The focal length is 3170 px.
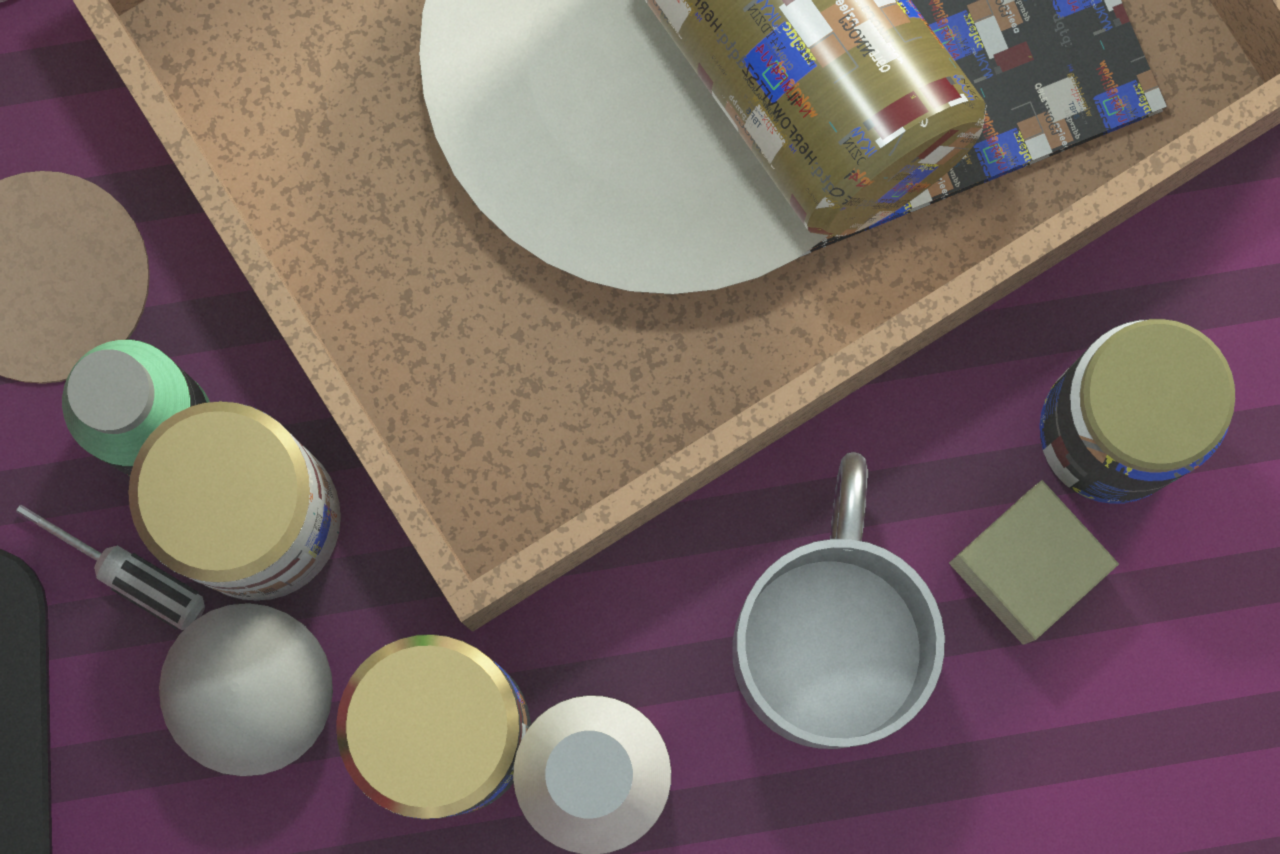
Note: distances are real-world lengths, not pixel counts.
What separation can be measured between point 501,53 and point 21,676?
0.312m

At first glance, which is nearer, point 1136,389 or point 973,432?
point 1136,389

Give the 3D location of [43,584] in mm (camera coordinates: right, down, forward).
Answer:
(-239, 63, 1269)

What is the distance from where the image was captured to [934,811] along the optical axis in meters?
1.258

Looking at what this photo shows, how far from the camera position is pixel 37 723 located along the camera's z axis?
4.111 feet

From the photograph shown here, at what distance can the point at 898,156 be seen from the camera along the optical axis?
3.851 feet

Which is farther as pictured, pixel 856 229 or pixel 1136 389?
pixel 856 229

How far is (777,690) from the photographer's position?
1259mm

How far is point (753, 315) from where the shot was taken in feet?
4.190

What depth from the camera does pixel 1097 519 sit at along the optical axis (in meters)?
1.270

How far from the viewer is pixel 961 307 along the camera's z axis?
1206 millimetres

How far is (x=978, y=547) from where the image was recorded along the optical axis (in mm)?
1225

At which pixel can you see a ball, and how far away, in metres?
[245, 689], 1.198 metres

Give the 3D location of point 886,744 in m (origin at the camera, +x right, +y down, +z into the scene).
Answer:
(0.098, 0.126, 1.261)

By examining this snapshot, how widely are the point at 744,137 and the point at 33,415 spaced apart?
0.310m

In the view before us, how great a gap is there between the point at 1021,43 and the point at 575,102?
18.1 cm

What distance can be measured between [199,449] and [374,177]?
0.179m

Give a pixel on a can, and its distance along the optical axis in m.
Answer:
[431, 727], 1.141 m
